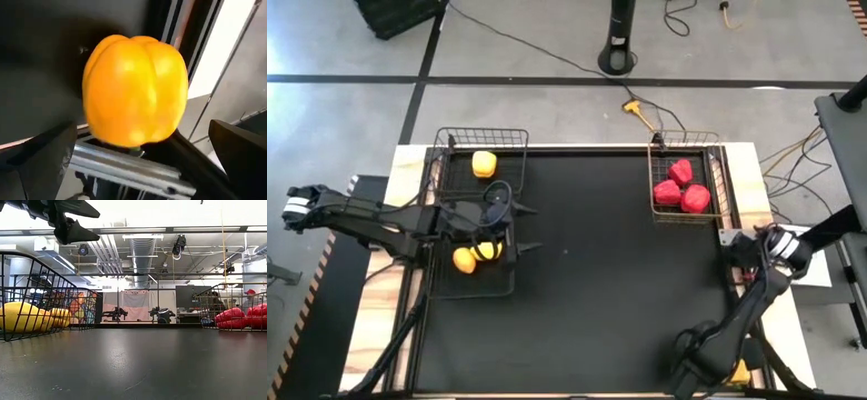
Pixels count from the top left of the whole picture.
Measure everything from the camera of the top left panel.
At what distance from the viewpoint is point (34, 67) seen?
0.447 feet

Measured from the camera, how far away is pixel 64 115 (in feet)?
0.583

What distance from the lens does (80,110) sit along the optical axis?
0.185 meters

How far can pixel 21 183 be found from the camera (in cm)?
5.9

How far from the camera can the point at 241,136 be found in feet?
0.285

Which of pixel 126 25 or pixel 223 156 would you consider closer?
pixel 223 156

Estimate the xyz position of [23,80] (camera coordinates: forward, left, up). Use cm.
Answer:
(13.6, 8.3, 1.4)

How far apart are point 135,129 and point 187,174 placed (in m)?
0.076

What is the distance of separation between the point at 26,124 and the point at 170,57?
0.134 meters

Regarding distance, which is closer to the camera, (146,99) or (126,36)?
(146,99)

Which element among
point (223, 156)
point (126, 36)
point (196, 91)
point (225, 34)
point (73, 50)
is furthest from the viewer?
point (196, 91)

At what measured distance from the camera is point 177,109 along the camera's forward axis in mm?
132

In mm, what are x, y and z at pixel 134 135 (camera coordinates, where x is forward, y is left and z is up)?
(125, -1, -24)

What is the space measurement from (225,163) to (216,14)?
17.3 cm

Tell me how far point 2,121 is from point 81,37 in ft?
0.305

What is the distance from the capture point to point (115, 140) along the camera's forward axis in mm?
127

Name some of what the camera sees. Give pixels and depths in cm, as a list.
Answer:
- pepper (134,91): 11.4 cm

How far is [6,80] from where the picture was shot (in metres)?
0.130
